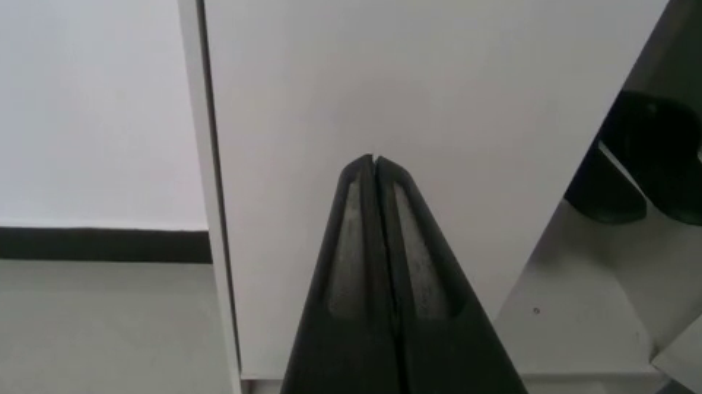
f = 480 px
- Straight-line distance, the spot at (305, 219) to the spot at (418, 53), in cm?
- The actual distance between the spot at (305, 219) and the spot at (418, 53) is close to 15.4 centimetres.
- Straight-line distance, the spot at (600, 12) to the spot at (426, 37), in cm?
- The actual distance between the spot at (600, 12) and the spot at (426, 37) is close to 10.3 centimetres.
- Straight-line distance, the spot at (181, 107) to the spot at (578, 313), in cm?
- The actual distance between the spot at (181, 107) and the spot at (578, 313) is close to 62.2 centimetres.
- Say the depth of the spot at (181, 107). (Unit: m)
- From the viewpoint of this photo, the spot at (181, 107) is 0.638 metres away.
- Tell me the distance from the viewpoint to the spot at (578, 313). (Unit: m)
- The spot at (578, 313) lies at roughly 0.680 metres from the camera.
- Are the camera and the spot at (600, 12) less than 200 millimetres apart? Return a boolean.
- False
